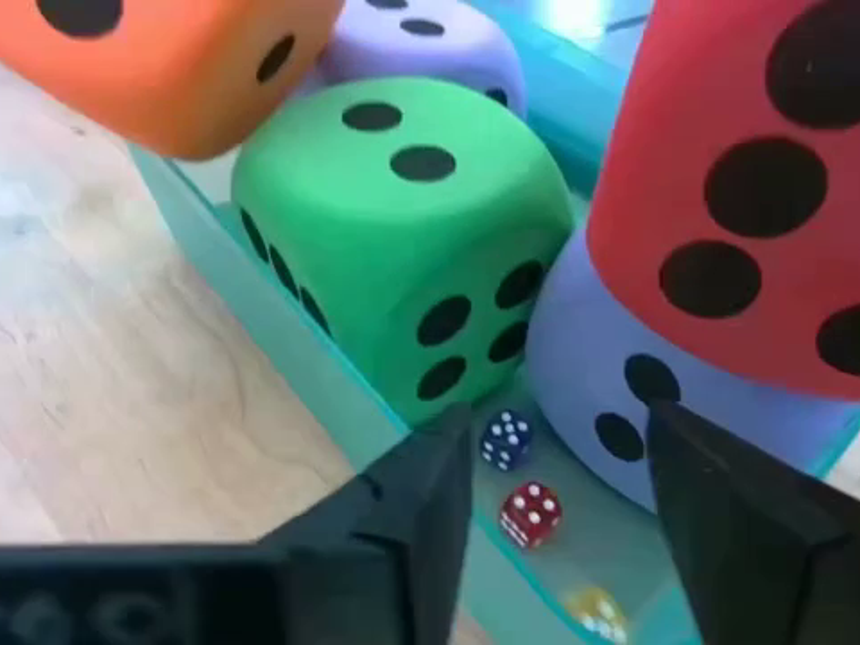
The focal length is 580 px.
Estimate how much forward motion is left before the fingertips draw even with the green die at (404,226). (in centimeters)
3.9 centimeters.

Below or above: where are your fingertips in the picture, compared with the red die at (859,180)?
Below.

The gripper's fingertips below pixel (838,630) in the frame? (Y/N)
N.

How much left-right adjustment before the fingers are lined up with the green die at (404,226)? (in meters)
Left 0.033 meters.

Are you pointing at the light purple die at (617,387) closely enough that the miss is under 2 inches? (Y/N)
Y.

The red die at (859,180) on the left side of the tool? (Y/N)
N.

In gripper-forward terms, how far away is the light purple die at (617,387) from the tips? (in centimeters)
4.2 centimeters.

